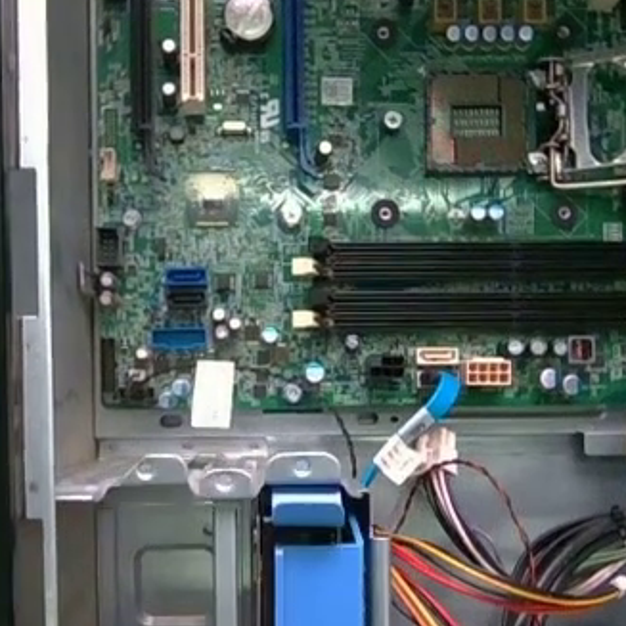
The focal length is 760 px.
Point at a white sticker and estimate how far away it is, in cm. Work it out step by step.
Position in the image: (213, 376)
Edges: (213, 360), (213, 427)
Size in the image = 427 − 360 = 67 px
Actual size ≈ 2.4 cm
Depth = focal length × actual size / size in the image = 760 × 2.4 / 67 = 27.2 cm
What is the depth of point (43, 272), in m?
0.17
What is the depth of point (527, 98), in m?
0.31
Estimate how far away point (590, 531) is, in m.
0.28
